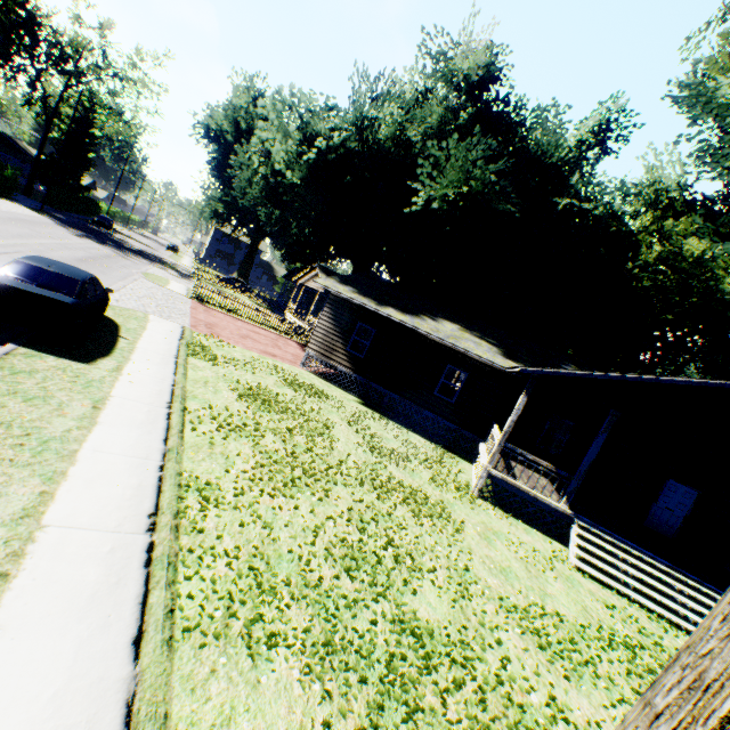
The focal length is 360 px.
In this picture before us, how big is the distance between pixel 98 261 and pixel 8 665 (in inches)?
1019

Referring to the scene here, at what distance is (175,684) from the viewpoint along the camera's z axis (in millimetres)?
3322

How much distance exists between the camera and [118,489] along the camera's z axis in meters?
5.15

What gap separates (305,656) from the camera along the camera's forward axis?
13.5 ft

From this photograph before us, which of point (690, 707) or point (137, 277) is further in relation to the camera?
point (137, 277)

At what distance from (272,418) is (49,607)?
739 cm

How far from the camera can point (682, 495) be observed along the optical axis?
1479 centimetres

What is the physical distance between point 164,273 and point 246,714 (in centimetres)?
3524

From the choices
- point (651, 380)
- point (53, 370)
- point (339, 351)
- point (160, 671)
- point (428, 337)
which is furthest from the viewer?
point (339, 351)

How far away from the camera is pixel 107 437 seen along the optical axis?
6.18 meters

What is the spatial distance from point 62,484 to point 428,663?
532 centimetres

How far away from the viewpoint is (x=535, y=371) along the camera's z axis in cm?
1134

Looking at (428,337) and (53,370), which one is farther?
(428,337)

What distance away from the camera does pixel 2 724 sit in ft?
8.38

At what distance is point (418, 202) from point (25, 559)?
21.4 m

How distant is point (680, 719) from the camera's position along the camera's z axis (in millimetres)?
1228

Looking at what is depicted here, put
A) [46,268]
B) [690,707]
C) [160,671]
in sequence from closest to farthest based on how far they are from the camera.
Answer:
[690,707] < [160,671] < [46,268]

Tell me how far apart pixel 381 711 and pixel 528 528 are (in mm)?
9236

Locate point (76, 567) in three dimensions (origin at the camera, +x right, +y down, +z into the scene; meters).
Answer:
(-3.03, 2.13, 3.84)

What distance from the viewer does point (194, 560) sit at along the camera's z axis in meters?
4.67

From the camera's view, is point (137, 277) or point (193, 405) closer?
point (193, 405)

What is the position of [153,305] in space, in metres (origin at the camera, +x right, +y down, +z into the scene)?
(-10.29, -2.91, 17.75)

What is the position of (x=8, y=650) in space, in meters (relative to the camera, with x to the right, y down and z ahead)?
(-2.88, 2.31, 2.95)
